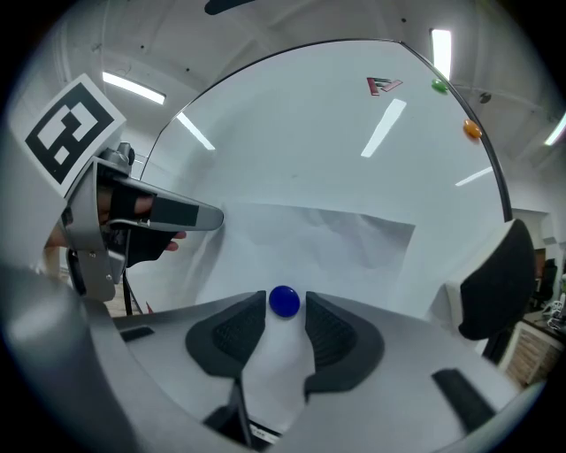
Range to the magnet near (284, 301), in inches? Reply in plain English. It's about 4.5 inches away.
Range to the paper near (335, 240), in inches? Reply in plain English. It's about 4.4 inches away.
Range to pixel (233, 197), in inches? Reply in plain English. It's about 6.5 inches away.
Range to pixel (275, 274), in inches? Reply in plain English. It's about 5.0 inches away.
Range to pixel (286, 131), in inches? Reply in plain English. It's about 6.0 inches away.
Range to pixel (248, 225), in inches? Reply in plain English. It's about 5.8 inches away.
